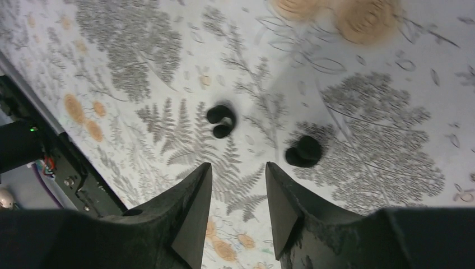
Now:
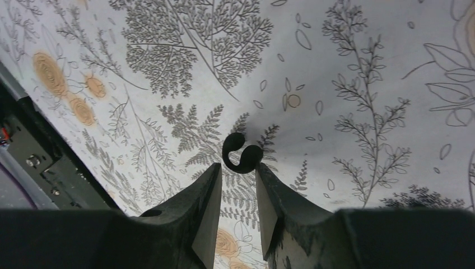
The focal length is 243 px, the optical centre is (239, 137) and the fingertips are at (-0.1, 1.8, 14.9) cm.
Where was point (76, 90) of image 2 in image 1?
[89, 115]
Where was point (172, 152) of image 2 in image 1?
[151, 146]
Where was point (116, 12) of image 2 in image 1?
[101, 53]
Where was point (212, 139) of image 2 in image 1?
[171, 126]
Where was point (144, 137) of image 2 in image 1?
[132, 139]
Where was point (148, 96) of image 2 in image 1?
[128, 106]
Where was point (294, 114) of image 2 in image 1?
[211, 90]
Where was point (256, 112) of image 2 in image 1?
[189, 96]
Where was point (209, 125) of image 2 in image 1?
[166, 116]
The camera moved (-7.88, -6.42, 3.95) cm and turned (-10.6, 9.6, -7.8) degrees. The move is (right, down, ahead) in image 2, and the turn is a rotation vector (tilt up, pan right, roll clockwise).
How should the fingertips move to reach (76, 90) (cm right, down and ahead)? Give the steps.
In image 1: (89, 115)
Lens distortion: small
With the camera's turn undone = (89, 115) rotated by (10.6, -9.6, 7.8) degrees = (25, 35)
Shift in y = 35 - 90 = -55 px
Pixels from centre = 35 - 137 = -102 px
Depth = (focal length × move down - pixels from centre × move ahead) / shift = (243 × (-6.42) - (-102) × 3.95) / (-55) = (-1560.06 - (-402.9)) / (-55) = -1157.16 / (-55) = 21.0 cm
Right of the camera ≈ -14.3 cm
Down from the camera ≈ -4.1 cm
Offset = (right, down, depth) - fingertips = (-14.3, -4.1, 21.0) - (-0.1, 1.8, 14.9) = (-14.2, -5.9, 6.1) cm
If I closed now, would that point be between the fingertips? no
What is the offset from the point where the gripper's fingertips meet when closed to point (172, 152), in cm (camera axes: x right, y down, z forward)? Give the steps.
In image 1: (151, 146)
Lens distortion: small
With the camera's turn undone = (151, 146) rotated by (10.6, -9.6, 7.8) degrees = (102, 83)
Shift in x = 102 - 172 = -70 px
Pixels from centre = 102 - 239 = -137 px
Depth = (focal length × move right - pixels from centre × move ahead) / shift = (243 × (-7.88) - (-137) × 3.95) / (-70) = (-1914.84 - (-541.15)) / (-70) = -1373.69 / (-70) = 19.6 cm
Right of the camera = (x - centre x) × depth / focal length = (172 - 239) × 19.6 / 243 = -5.4 cm
Down from the camera = (y - centre y) × depth / focal length = (152 - 137) × 19.6 / 243 = 1.2 cm
Offset = (right, down, depth) - fingertips = (-5.4, 1.2, 19.6) - (-0.1, 1.8, 14.9) = (-5.3, -0.6, 4.7) cm
If I closed now, would that point be between the fingertips? no
